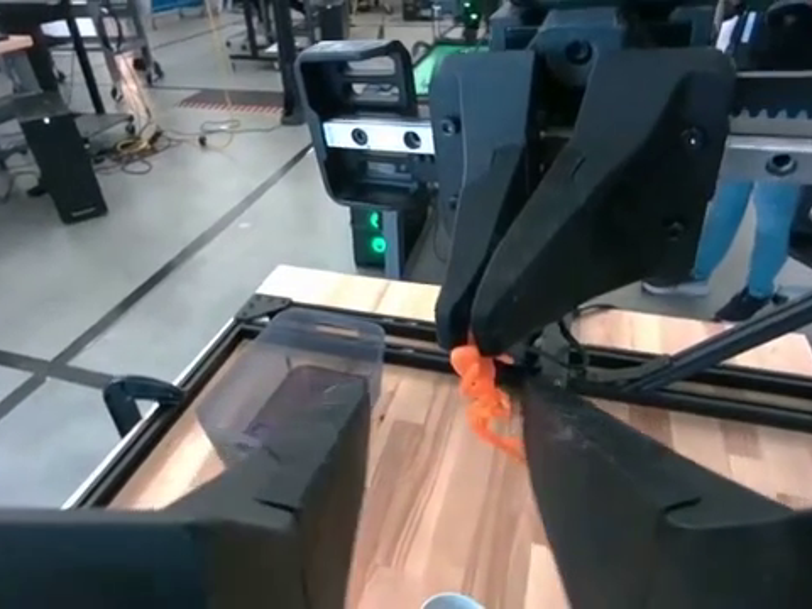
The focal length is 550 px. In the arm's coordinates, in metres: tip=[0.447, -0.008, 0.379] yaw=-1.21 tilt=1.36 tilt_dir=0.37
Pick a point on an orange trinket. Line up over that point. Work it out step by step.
Orange trinket: at (489, 403)
Spot straight below the gripper: below the picture
Offset right in the picture ≈ 0.008 m
Offset up in the picture ≈ 0.002 m
Picture right, in the arm's axes = (cos(yaw), sin(yaw)) = (cos(-1.21), sin(-1.21)) = (0.353, -0.936)
Picture up, in the arm's axes = (-sin(yaw), cos(yaw)) = (0.936, 0.353)
Move = offset right · picture right + offset up · picture up = 0.008 · (0.353, -0.936) + 0.002 · (0.936, 0.353) = (0.005, -0.007) m
Goal = tip + move = (0.447, -0.008) + (0.005, -0.007) = (0.452, -0.015) m
Length of the move = √(0.005² + (-0.007)²) = 0.009 m
Lined up to begin with (within 0.02 m)? 0.009 < 0.02, so yes
